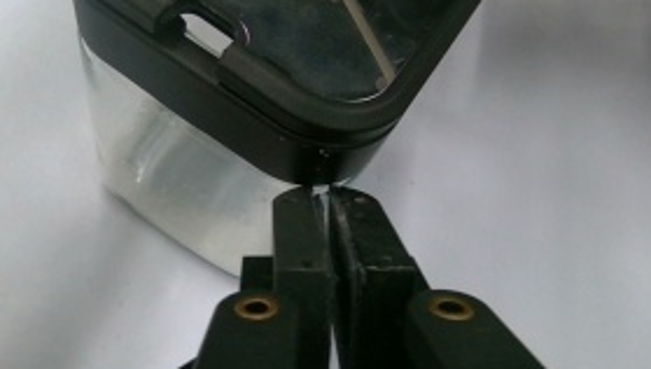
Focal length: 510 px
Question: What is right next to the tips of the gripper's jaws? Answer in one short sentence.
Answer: The corner of a clear container with a black lid is right next to the tips.

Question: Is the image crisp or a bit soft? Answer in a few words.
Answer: A bit soft

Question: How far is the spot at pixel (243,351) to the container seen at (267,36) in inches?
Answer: 2.4

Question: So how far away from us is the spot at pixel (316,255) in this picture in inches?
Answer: 3.2

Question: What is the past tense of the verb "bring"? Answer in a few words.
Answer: It is "brought"

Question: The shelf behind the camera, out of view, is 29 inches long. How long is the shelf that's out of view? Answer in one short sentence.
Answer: The shelf is 29 inches long.

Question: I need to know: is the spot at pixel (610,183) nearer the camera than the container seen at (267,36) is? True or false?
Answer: false

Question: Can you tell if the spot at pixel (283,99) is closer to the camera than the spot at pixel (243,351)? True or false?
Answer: false

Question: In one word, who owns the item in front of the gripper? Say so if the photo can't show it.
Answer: Unknown

